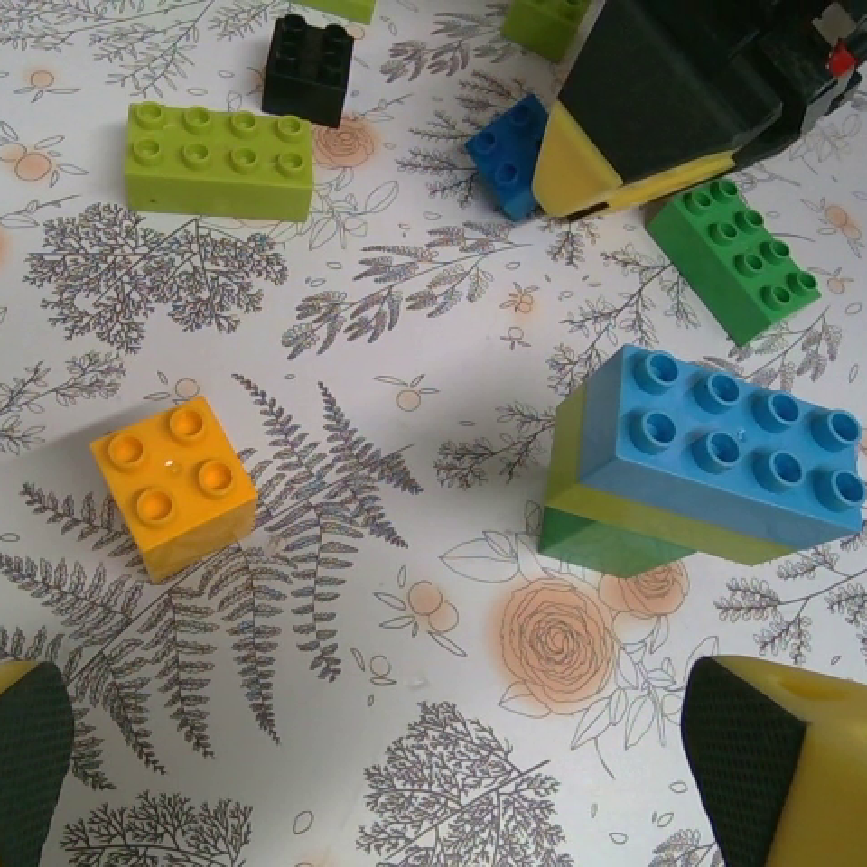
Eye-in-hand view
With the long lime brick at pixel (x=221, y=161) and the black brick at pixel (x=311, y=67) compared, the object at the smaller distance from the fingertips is the long lime brick.
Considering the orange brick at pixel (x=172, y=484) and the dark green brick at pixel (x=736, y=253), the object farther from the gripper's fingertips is the dark green brick.
